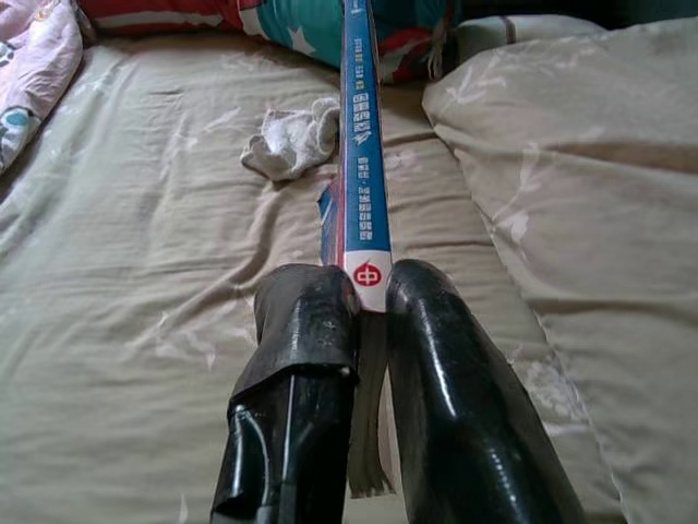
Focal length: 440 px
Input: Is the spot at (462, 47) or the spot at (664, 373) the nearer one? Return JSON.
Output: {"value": "spot at (664, 373)"}
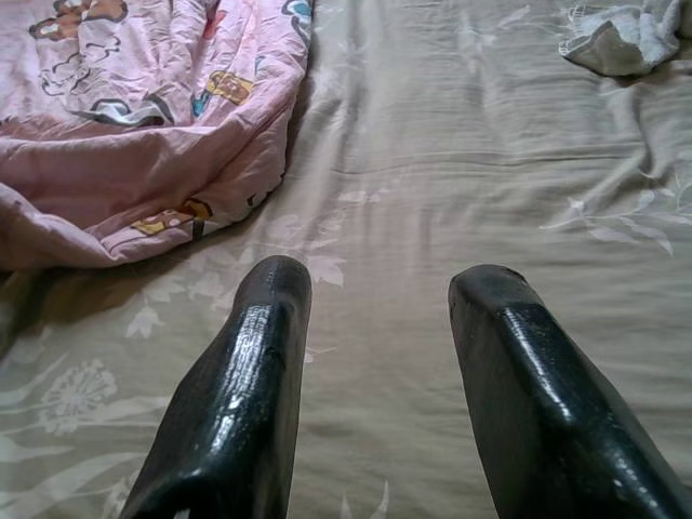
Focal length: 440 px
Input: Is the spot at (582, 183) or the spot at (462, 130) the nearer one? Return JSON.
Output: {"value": "spot at (582, 183)"}
